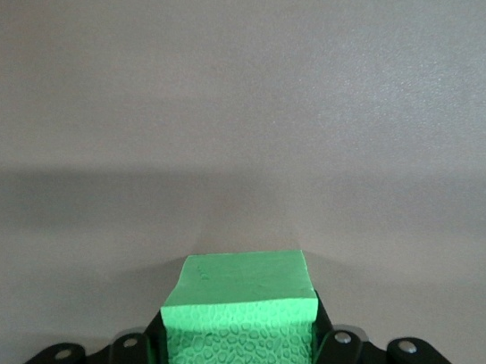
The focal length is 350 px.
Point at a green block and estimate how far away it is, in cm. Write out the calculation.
Pixel: (240, 310)
Edges: (163, 321), (314, 321)
Apparent span = 314 − 163 = 151 px
Physical span ≈ 5.5 cm
Depth = focal length × physical span / apparent span = 350 × 5.5 / 151 = 12.7 cm
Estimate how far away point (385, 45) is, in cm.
17.1
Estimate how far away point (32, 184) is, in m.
0.176
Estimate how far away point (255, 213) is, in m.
0.180
